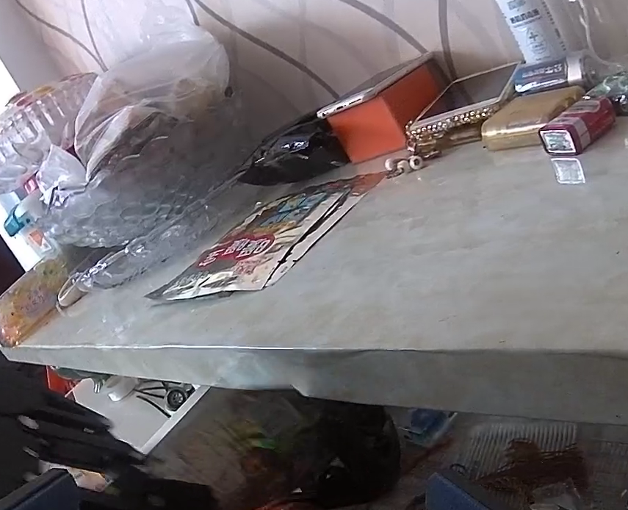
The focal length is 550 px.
Q1. distance camera the orange box at (387,113)
Options: 93.5 centimetres | 20.7 centimetres | 44.0 centimetres | 9.8 centimetres
A1. 44.0 centimetres

Q2. Tell me the distance between the camera and point (185,344).
Options: 30.4 centimetres | 17.0 centimetres
A2. 30.4 centimetres

Q3. Identify the one closer to the camera: the foil snack packet at (258,245) or point (127,38).
Options: the foil snack packet at (258,245) | point (127,38)
A3. the foil snack packet at (258,245)

